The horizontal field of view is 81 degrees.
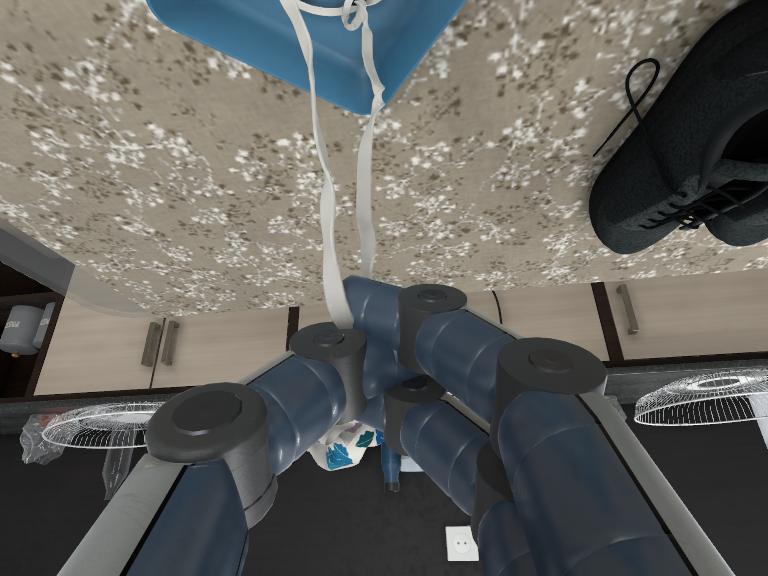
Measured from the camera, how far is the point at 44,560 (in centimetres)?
140.0

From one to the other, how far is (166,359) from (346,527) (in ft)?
2.31

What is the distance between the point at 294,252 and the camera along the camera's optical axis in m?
0.62

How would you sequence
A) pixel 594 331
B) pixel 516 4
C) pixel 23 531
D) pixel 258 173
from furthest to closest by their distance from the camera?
pixel 23 531 → pixel 594 331 → pixel 258 173 → pixel 516 4

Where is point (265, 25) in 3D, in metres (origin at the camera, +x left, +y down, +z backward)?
(0.085, -0.189, -0.325)

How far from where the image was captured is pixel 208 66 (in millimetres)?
361

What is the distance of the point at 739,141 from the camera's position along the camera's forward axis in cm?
40.5

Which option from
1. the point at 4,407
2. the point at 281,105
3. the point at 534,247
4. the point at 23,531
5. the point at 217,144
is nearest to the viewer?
the point at 281,105

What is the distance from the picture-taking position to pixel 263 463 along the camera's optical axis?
0.267 feet

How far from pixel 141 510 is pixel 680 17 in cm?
43.5

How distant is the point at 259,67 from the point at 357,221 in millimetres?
227

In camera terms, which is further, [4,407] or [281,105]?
[4,407]

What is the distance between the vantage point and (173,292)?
2.378 feet

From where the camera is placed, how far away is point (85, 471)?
150.4 centimetres

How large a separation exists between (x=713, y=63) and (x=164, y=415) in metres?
0.42

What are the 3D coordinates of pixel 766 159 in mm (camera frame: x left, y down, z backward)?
(-307, -103, -362)

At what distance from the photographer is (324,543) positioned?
1.30m

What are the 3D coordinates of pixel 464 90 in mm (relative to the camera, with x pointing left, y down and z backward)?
(-69, -169, -386)

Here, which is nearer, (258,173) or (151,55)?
(151,55)

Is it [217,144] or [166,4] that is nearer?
[166,4]

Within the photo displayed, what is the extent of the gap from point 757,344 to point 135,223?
1299 millimetres

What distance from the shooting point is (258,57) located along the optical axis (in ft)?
1.04

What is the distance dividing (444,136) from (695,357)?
97.4 cm
